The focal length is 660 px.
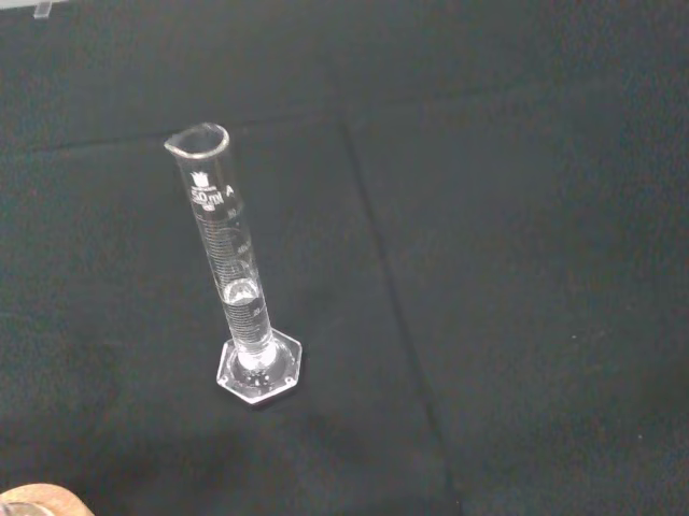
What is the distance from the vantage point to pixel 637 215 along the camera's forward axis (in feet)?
1.819

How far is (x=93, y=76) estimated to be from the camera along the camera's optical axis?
0.746 meters

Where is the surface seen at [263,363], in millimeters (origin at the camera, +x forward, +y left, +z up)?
(449, 58, -72)

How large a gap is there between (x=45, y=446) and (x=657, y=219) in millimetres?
493

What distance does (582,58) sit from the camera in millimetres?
726

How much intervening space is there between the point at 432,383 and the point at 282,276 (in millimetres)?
150

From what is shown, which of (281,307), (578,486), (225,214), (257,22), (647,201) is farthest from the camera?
(257,22)

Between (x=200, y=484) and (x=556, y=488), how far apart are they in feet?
0.708

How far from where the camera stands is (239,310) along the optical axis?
0.402 meters

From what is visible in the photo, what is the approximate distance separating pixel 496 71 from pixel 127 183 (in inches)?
15.86

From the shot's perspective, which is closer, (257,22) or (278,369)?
(278,369)

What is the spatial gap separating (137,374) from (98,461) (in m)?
0.066

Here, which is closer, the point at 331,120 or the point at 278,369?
the point at 278,369

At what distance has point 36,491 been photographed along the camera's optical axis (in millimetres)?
377

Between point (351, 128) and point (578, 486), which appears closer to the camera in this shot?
point (578, 486)

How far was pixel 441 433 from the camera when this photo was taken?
425 mm

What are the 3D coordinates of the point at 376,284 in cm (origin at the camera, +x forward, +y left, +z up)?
(51.5, -2.3, -2.0)

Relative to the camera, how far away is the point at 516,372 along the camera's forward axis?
45.4cm

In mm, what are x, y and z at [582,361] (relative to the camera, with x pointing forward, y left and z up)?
(458, -163, -71)

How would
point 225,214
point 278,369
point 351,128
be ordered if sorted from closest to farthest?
point 225,214 < point 278,369 < point 351,128

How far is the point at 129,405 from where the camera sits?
45.0 cm

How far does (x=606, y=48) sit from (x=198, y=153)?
575 mm

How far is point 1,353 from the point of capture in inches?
19.14
